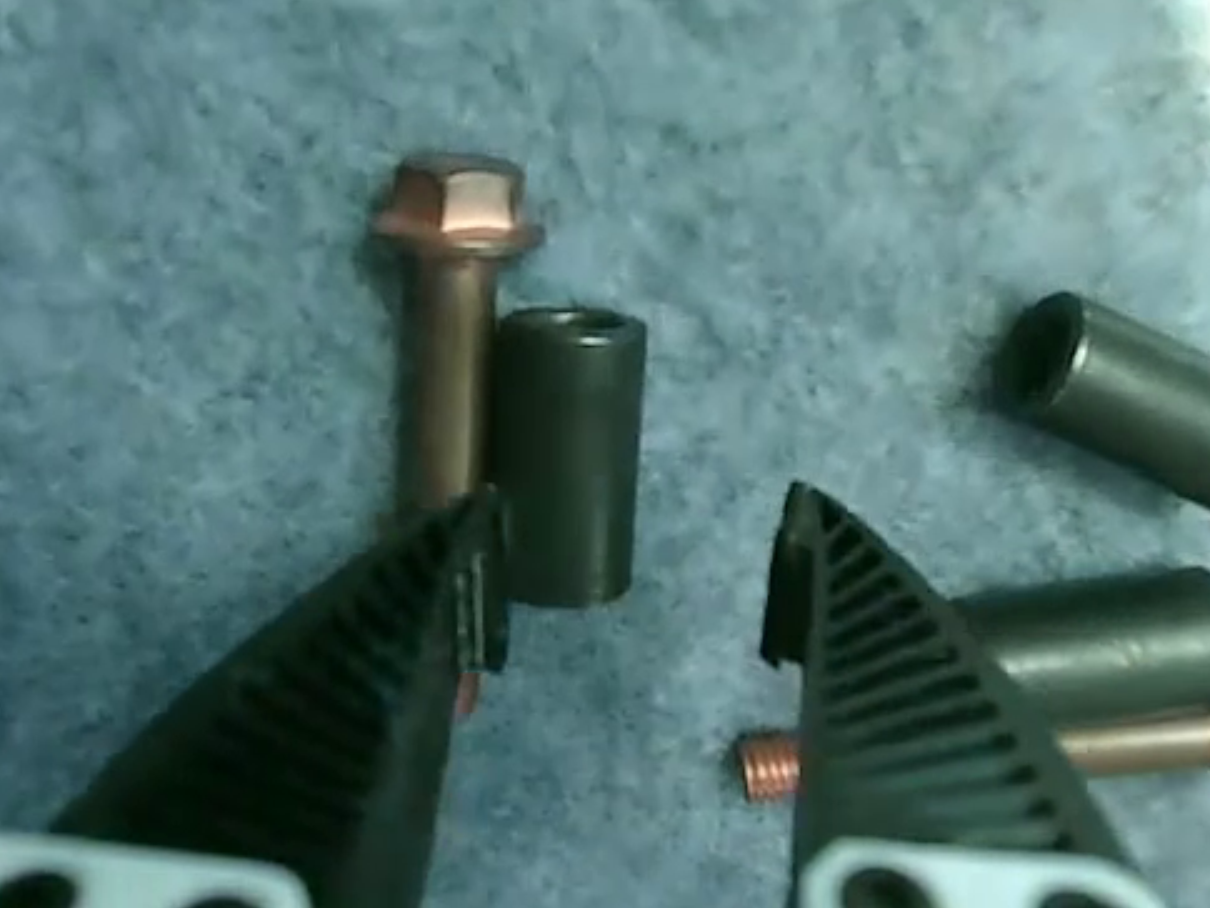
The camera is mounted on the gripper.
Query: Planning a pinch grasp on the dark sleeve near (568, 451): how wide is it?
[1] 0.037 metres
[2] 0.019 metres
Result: [2]
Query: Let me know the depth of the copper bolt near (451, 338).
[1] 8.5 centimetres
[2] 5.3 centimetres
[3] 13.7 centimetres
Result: [3]
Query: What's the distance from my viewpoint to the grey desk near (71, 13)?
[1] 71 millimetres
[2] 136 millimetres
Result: [2]
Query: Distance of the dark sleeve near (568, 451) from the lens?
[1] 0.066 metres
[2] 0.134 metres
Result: [2]
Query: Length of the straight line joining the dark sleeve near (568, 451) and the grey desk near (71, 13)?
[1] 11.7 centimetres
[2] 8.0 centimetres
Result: [2]
